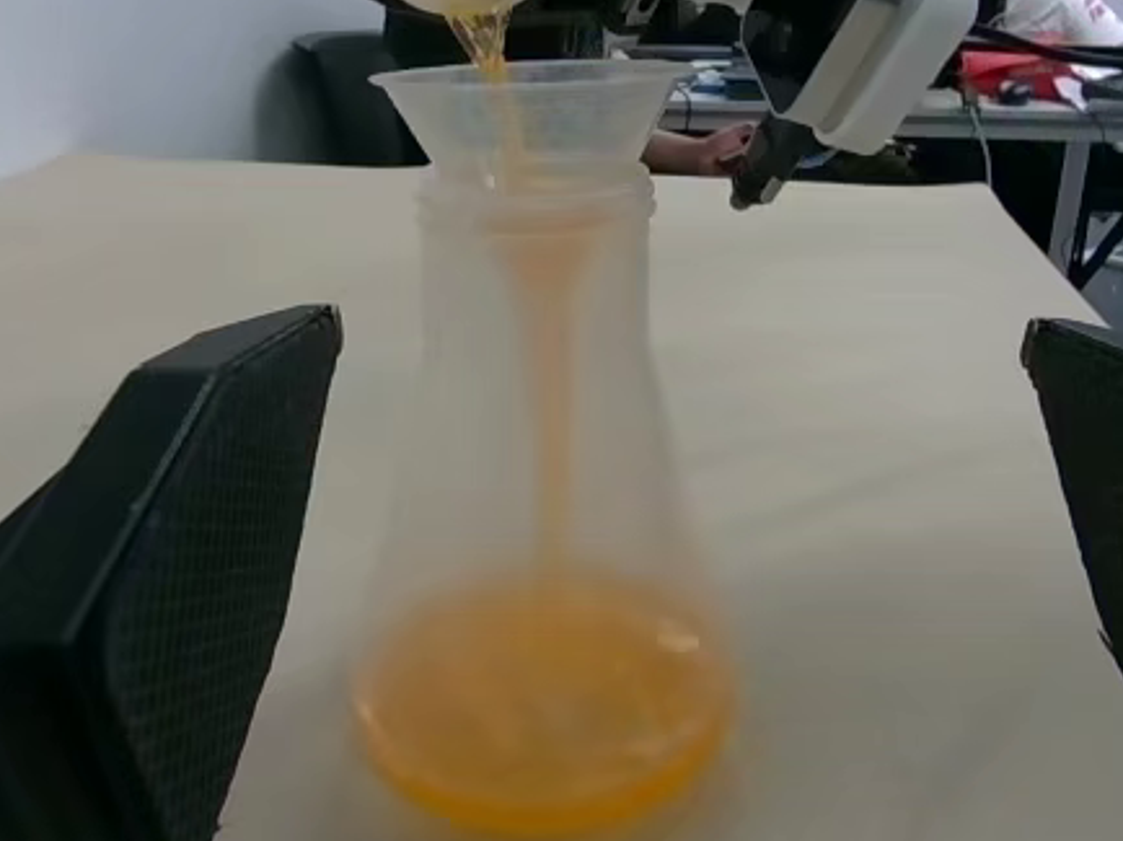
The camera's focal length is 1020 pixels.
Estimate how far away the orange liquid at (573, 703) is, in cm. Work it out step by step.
Actual size ≈ 8.5 cm
Endpoints: (357, 717), (729, 693)
Size in the image = √((729 − 357)² + (717 − 693)²) = 373 px
Depth = focal length × actual size / size in the image = 1020 × 8.5 / 373 = 23.2 cm
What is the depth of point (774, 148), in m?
0.220
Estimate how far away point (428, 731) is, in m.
0.222
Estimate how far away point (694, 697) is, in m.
0.235
